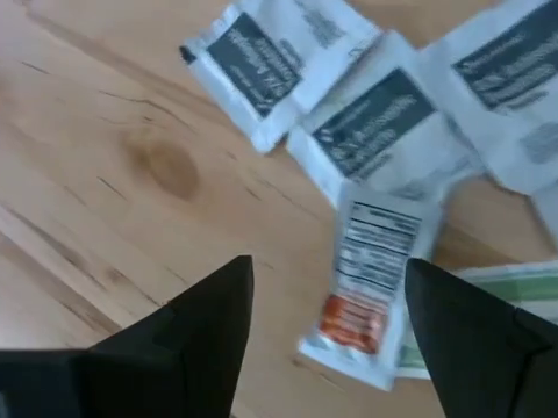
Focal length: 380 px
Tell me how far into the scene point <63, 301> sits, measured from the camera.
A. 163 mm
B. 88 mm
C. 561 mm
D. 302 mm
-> A. 163 mm
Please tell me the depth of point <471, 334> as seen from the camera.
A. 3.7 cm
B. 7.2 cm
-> B. 7.2 cm
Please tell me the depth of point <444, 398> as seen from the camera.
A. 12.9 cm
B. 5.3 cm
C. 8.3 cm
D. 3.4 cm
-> C. 8.3 cm
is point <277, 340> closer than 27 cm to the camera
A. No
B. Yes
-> B. Yes
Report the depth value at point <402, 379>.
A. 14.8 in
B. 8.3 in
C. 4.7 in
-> C. 4.7 in
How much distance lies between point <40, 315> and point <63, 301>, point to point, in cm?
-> 1.4 cm
